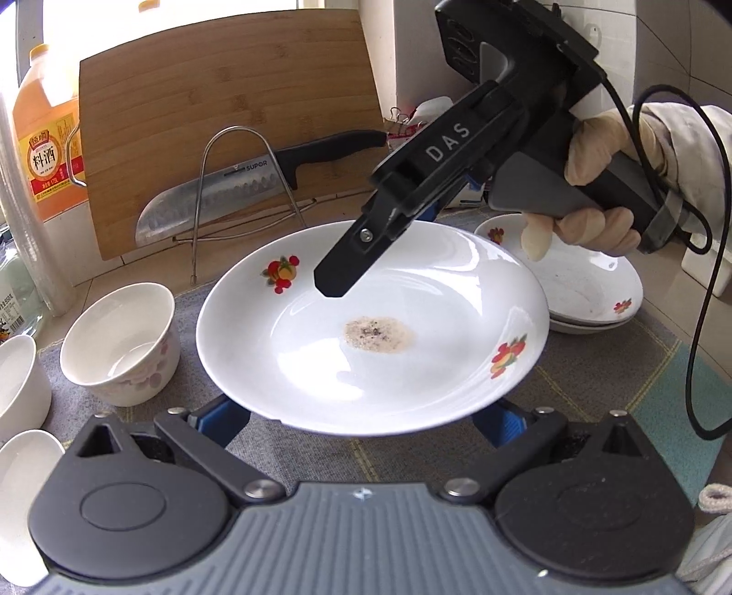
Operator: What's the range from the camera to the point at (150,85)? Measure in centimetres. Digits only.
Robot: 28.5
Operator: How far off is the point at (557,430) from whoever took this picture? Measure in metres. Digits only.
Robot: 0.076
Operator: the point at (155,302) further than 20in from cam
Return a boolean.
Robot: False
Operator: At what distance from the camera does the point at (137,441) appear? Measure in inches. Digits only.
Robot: 3.0
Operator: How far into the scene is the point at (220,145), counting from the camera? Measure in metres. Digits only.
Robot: 0.342
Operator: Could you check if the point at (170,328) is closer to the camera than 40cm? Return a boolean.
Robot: True
